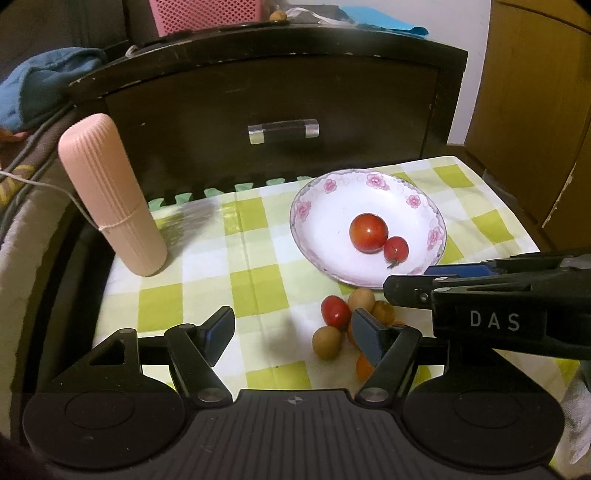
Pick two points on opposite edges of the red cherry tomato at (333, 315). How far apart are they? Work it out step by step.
Physical size ≈ 2.8 cm
Opposite edges: (329, 326), (341, 298)
Apparent size = sqrt((341 - 329)^2 + (326 - 298)^2) = 30 px
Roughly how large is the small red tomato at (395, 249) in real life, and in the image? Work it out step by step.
Physical size ≈ 3.0 cm
Opposite edges: (390, 238), (401, 263)
Apparent size = sqrt((401 - 390)^2 + (263 - 238)^2) = 27 px
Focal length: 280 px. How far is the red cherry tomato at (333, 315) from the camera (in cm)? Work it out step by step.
Depth = focal length * physical size / apparent size = 280 * 2.8 / 30 = 26.1 cm
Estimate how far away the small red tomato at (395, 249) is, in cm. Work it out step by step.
Depth = focal length * physical size / apparent size = 280 * 3.0 / 27 = 31.1 cm
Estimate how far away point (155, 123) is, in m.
0.300
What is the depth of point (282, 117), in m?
0.334
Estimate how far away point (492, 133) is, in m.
0.694
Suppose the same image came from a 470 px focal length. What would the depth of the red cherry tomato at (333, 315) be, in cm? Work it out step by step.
Depth = focal length * physical size / apparent size = 470 * 2.8 / 30 = 43.9 cm
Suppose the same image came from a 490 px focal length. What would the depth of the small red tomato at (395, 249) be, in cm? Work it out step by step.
Depth = focal length * physical size / apparent size = 490 * 3.0 / 27 = 54.4 cm
